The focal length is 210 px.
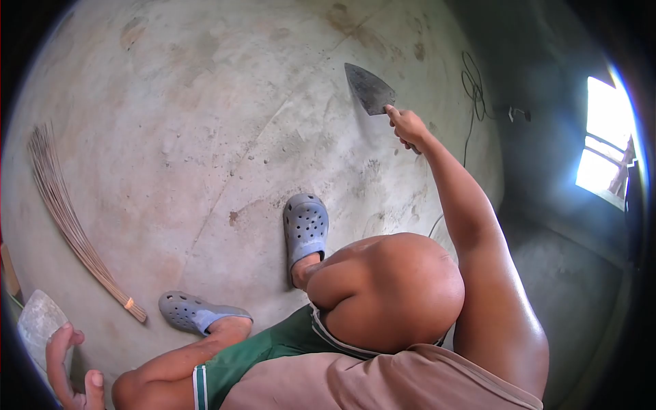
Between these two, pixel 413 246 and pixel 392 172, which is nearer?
pixel 413 246

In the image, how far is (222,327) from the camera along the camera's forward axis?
1.492 ft

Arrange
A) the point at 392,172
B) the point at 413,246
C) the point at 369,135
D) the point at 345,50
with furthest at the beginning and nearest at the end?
the point at 392,172 > the point at 369,135 > the point at 345,50 > the point at 413,246

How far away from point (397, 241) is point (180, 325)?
23.57 inches

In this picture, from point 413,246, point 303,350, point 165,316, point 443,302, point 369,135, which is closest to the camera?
point 443,302

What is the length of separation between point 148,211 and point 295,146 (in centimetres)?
40.1

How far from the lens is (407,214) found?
2.707 ft

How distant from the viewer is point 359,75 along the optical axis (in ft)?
1.60

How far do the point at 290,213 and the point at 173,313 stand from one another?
42.1 centimetres

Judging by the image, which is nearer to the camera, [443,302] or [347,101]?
[443,302]

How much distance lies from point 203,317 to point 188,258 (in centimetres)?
16.4

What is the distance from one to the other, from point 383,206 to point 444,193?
39.8 centimetres

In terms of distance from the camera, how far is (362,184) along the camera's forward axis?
2.134 feet

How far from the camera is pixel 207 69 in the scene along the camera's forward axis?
336 mm

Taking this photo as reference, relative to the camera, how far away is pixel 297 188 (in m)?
0.55

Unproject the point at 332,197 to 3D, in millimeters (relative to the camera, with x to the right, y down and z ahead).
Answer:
(37, -47, 611)

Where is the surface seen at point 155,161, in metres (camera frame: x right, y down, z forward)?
(-0.365, -0.115, 0.352)

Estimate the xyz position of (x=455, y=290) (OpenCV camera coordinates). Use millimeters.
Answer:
(134, 76, 166)

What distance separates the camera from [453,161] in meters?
0.33

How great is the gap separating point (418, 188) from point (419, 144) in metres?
0.46

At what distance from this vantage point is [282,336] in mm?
373

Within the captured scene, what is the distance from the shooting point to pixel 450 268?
7.16 inches

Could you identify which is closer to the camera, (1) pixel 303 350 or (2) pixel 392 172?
(1) pixel 303 350
